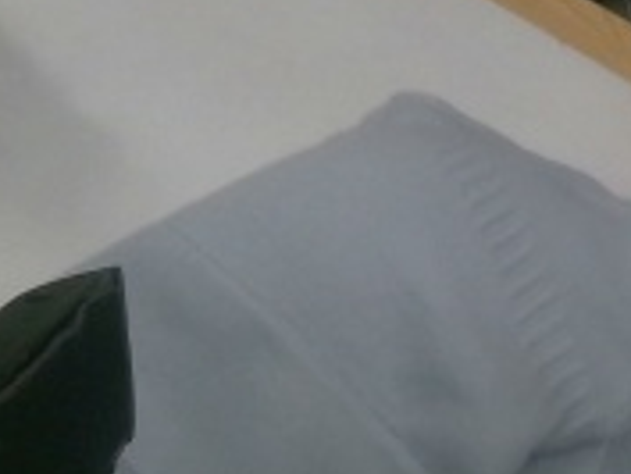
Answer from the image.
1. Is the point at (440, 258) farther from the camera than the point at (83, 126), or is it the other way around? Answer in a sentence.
Between the point at (440, 258) and the point at (83, 126), the greater distance from the camera belongs to the point at (83, 126).
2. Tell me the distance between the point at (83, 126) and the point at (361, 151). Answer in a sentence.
The straight-line distance between the point at (83, 126) and the point at (361, 151) is 14.2 centimeters.
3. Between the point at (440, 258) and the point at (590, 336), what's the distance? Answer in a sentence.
The actual distance between the point at (440, 258) and the point at (590, 336) is close to 4.4 centimeters.
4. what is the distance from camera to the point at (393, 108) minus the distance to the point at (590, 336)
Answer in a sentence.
Measured from the camera, the point at (393, 108) sits behind the point at (590, 336) by 7.4 centimeters.
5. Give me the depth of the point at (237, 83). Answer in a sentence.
Seen from the camera, the point at (237, 83) lies at a depth of 35.2 centimeters.
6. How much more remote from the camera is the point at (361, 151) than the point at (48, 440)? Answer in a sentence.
The distance from the camera to the point at (361, 151) exceeds that to the point at (48, 440) by 15.0 centimeters.
